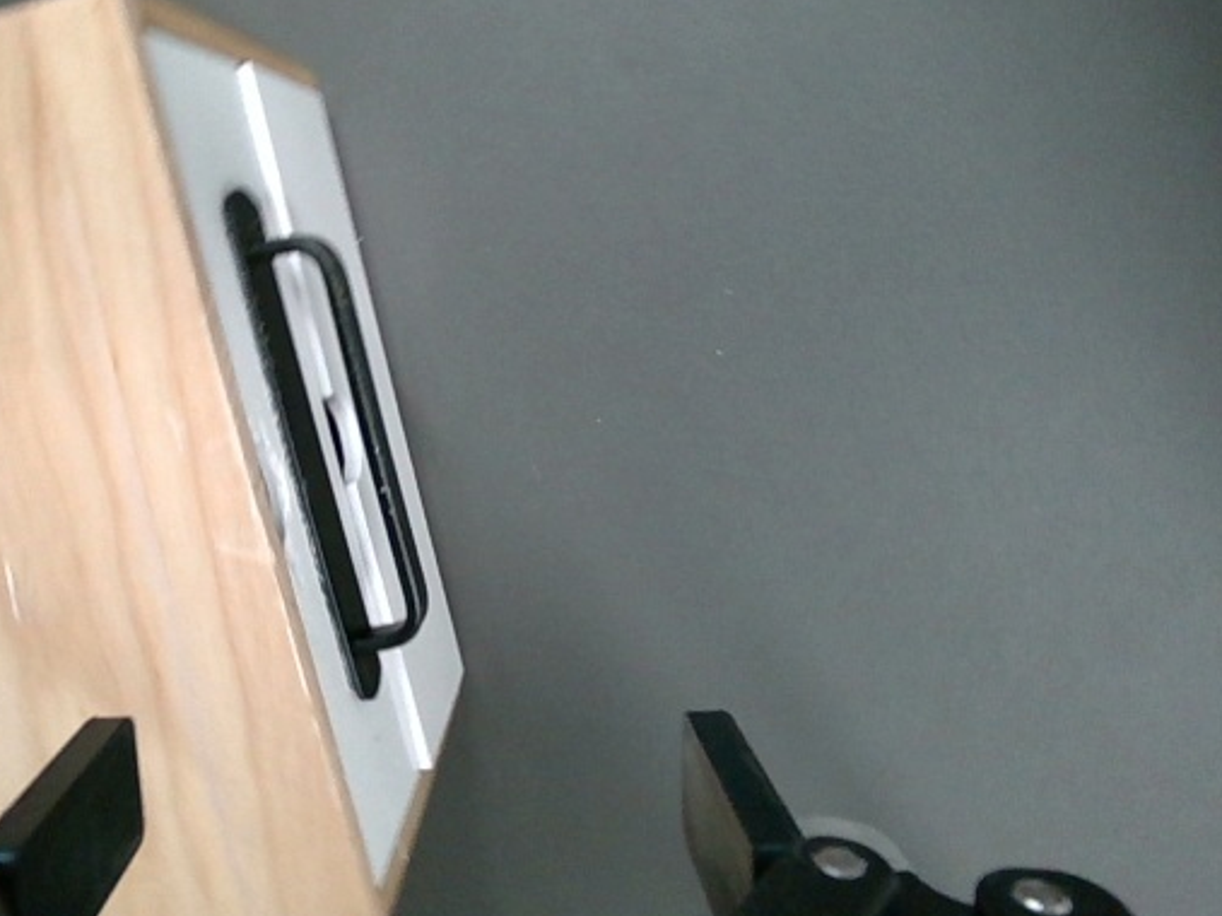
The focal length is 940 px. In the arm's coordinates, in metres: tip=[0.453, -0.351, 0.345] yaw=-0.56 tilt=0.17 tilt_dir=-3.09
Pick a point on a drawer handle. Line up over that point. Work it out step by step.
Drawer handle: pixel (259, 254)
Going straight down, the gripper lands at: (543, 415)
Gap right in the image ≈ -0.092 m
Gap up in the image ≈ 0.091 m
Image right, in the arm's axes = (cos(yaw), sin(yaw)) = (cos(-0.56), sin(-0.56)) = (0.847, -0.531)
Image up, in the arm's axes = (-sin(yaw), cos(yaw)) = (0.531, 0.847)
Move = gap right × image right + gap up × image up = -0.092 × (0.847, -0.531) + 0.091 × (0.531, 0.847) = (-0.030, 0.126) m
Target = tip + move = (0.453, -0.351) + (-0.030, 0.126) = (0.423, -0.225) m
Distance to move = √((-0.030)² + 0.126²) = 0.130 m
Lined up already (within 0.02 m)? 0.130 ≥ 0.02, so no
